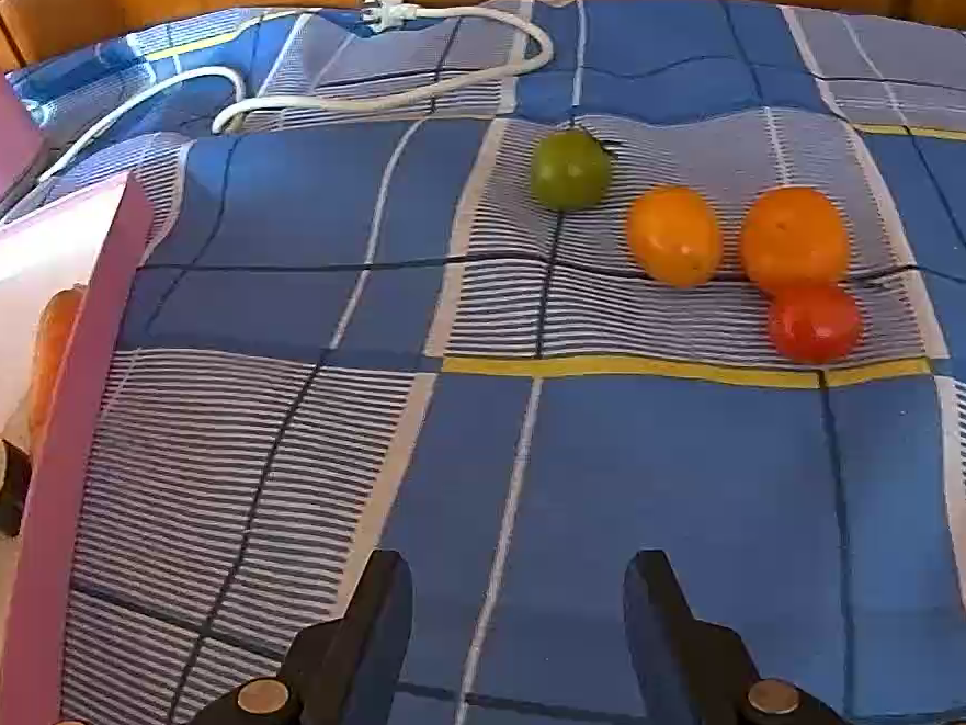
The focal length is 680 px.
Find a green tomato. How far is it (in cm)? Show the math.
Position in the image: (570, 163)
Edge pixels: (531, 168), (611, 168)
Size in pixels = 611 - 531 = 80 px
Physical size ≈ 3.1 cm
Distance from the camera = focal length × physical size / size in pixels = 680 × 3.1 / 80 = 26.4 cm
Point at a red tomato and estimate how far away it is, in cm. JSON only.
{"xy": [814, 321], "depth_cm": 19.4}
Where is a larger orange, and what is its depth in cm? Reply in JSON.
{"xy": [795, 233], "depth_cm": 20.5}
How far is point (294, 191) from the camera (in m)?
0.30
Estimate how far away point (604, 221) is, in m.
0.26
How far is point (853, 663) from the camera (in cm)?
14.0
